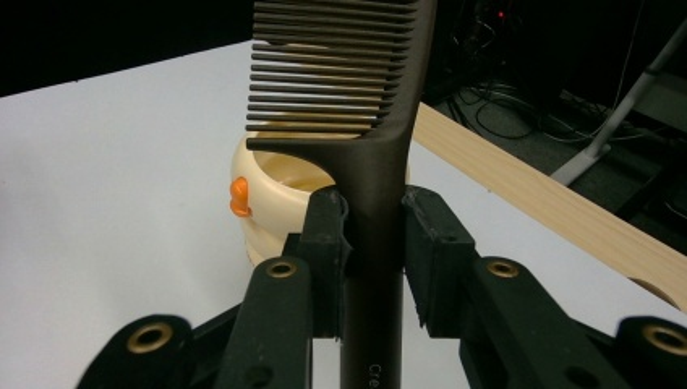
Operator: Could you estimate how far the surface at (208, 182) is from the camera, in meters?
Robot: 0.312 m.
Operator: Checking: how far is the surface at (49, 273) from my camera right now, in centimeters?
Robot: 24.0 cm.
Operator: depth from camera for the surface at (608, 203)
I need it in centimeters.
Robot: 127.8 cm.
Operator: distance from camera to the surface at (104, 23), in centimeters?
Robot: 48.7 cm.
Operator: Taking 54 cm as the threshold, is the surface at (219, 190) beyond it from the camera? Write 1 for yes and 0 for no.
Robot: 0
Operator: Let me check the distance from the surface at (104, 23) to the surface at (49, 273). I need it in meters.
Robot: 0.404 m.
